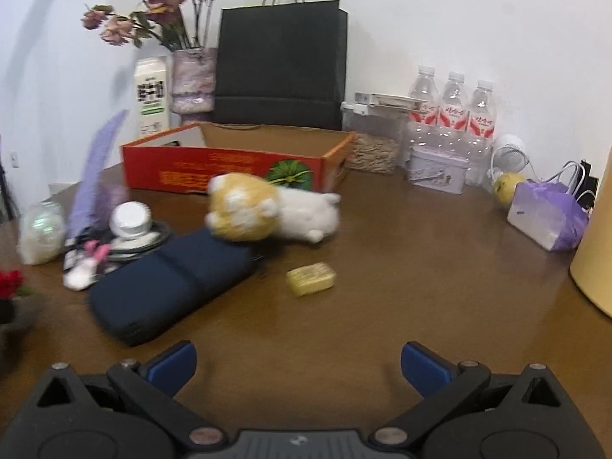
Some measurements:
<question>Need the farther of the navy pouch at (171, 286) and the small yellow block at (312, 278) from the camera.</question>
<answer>small yellow block</answer>
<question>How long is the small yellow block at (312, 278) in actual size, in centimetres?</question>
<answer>3.9</answer>
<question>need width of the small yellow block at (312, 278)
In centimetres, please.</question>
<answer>2.4</answer>
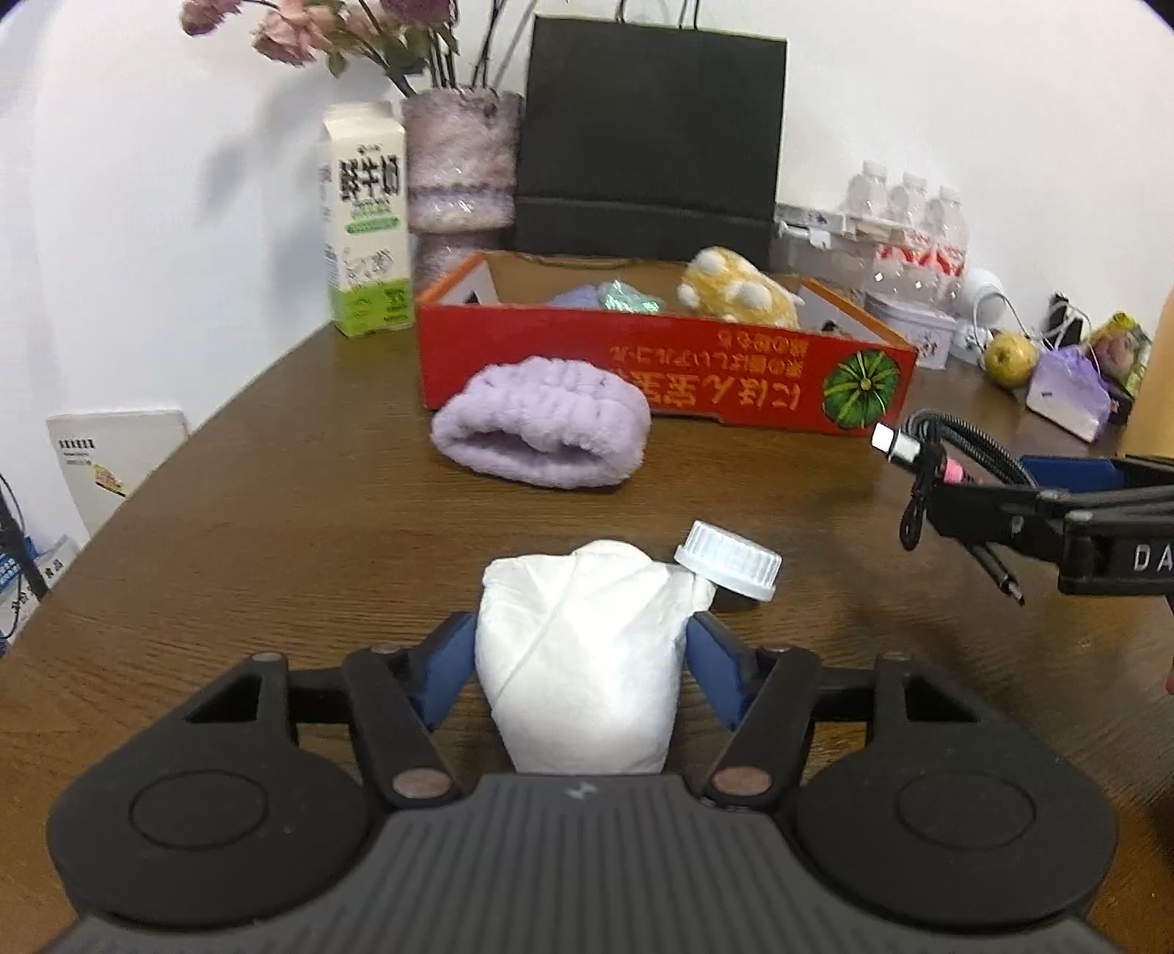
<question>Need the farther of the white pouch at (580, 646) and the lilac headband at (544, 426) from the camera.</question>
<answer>lilac headband</answer>
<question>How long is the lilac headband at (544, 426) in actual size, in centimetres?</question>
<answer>9.8</answer>
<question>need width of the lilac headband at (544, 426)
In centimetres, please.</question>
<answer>6.3</answer>
